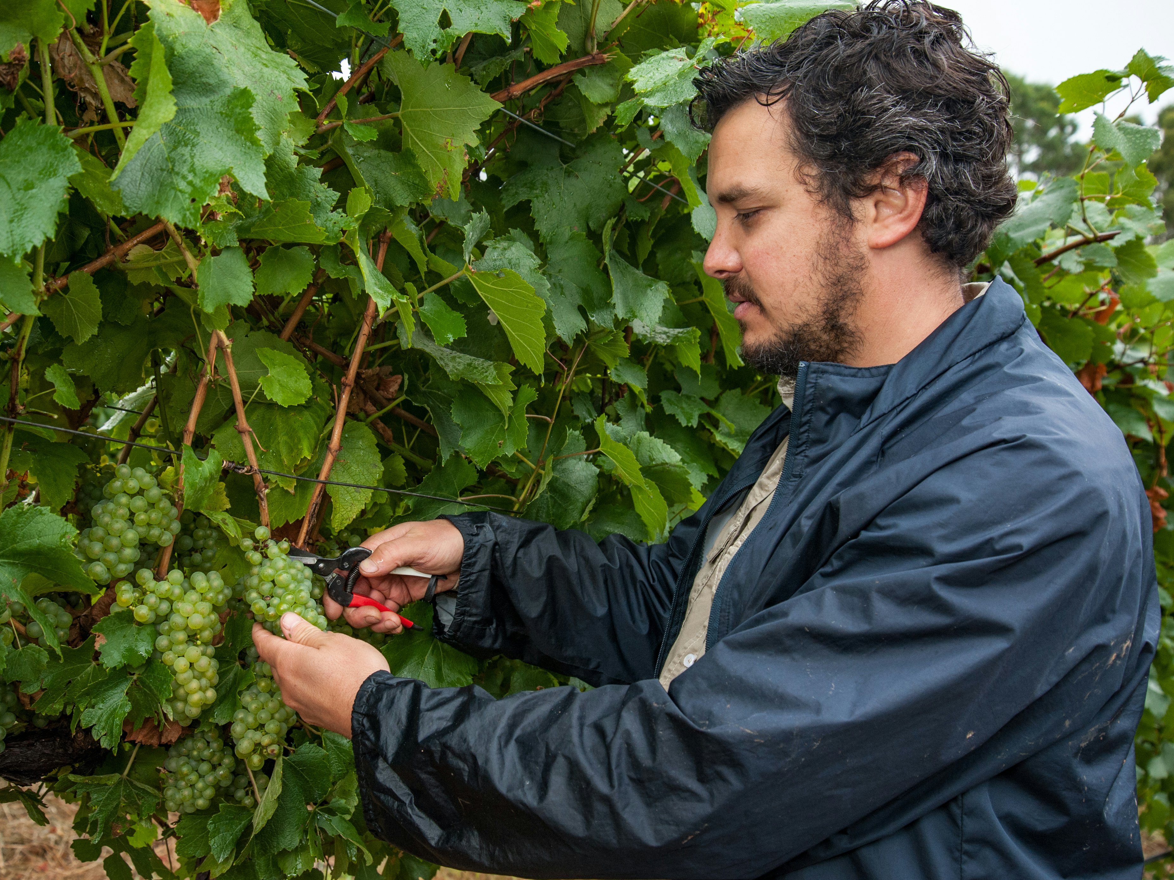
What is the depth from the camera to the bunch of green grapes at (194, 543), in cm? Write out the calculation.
Edges: (203, 515), (203, 572)
True size parallel to the image plane ≈ 3.7 cm
Apparent size = 572 - 515 = 57 px
Focal length ≈ 1500 px
Distance = focal length × true size / apparent size = 1500 × 3.7 / 57 = 97.4 cm
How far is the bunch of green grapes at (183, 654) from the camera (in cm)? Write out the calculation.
Edges: (179, 570), (180, 723)
True size parallel to the image plane ≈ 9.1 cm
Apparent size = √((180 - 179)² + (723 - 570)²) = 153 px
Distance = focal length × true size / apparent size = 1500 × 9.1 / 153 = 89.2 cm
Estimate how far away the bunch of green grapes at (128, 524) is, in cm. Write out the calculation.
Edges: (77, 555), (163, 492)
True size parallel to the image plane ≈ 6.3 cm
Apparent size = √((163 - 77)² + (555 - 492)²) = 107 px
Distance = focal length × true size / apparent size = 1500 × 6.3 / 107 = 88.3 cm
